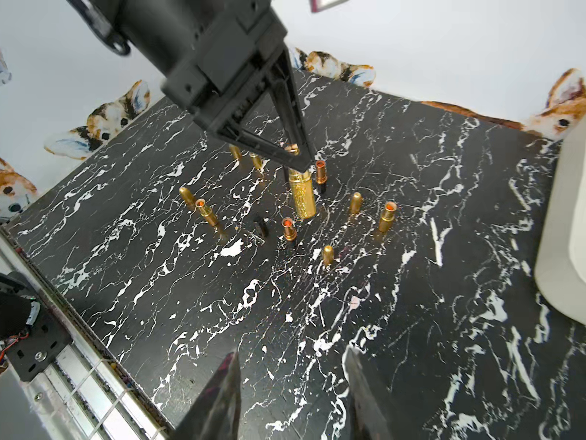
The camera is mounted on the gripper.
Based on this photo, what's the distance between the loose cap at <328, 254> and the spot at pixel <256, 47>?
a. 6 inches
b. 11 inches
b
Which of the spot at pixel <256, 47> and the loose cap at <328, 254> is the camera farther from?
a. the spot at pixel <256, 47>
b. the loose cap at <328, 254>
b
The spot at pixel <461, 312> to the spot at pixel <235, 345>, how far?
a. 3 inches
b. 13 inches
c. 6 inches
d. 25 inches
b
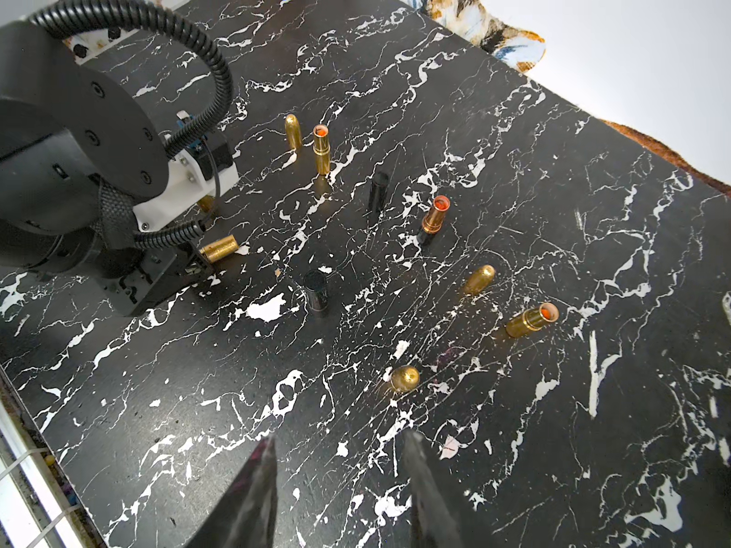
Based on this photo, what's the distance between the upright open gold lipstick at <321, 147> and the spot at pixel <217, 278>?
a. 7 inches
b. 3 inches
a
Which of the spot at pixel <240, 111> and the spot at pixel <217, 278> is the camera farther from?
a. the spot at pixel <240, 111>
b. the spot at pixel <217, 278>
a
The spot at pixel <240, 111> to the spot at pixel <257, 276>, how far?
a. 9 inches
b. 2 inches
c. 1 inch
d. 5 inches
a
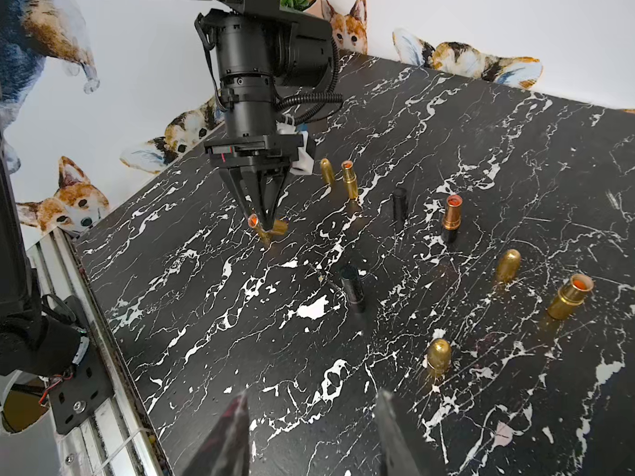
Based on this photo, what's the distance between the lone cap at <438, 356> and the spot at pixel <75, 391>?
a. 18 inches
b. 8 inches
a
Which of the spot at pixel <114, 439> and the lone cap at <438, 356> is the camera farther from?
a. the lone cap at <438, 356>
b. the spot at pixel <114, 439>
b
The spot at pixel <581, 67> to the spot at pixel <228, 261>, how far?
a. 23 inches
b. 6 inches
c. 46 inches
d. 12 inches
a
